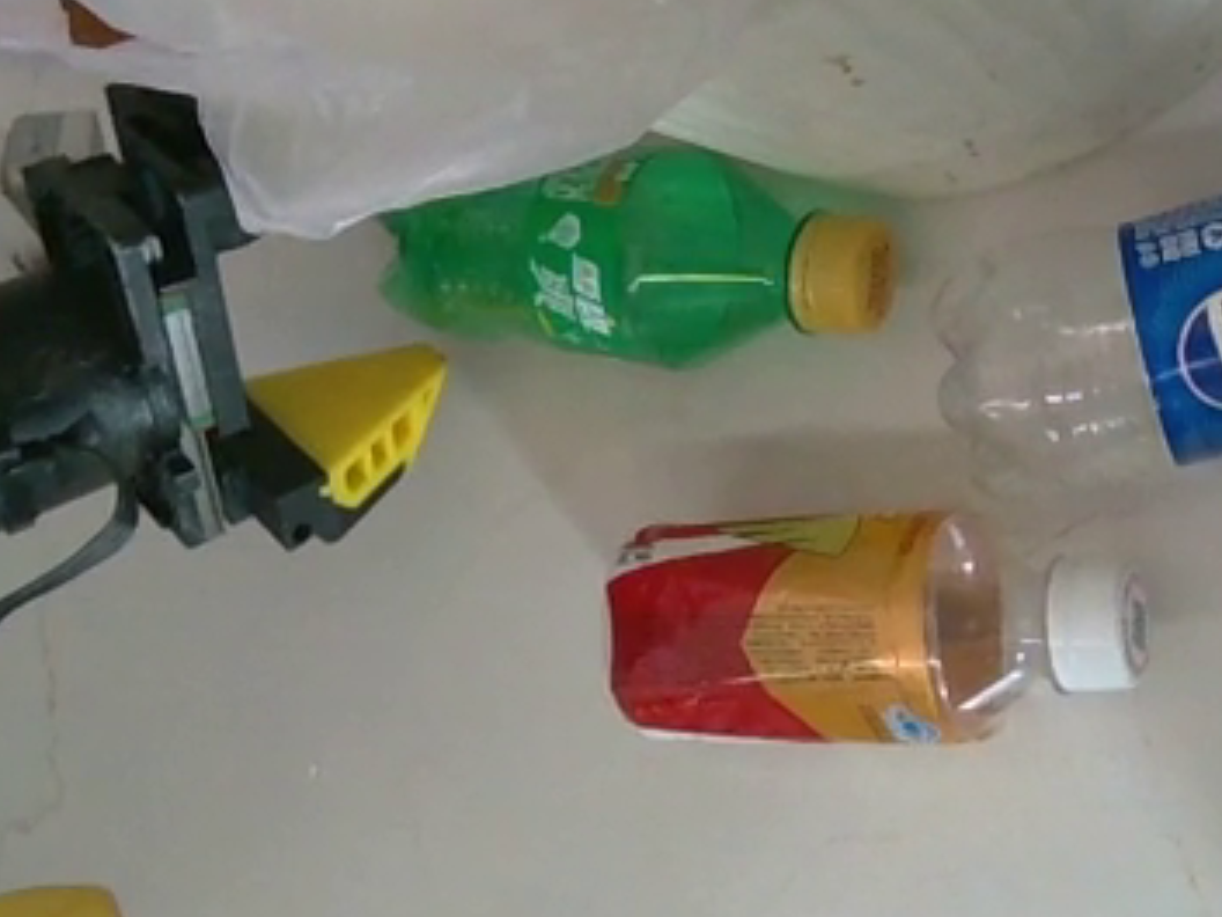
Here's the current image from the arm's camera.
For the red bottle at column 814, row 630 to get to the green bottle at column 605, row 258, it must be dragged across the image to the left.
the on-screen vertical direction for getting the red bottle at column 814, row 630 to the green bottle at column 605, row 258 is up
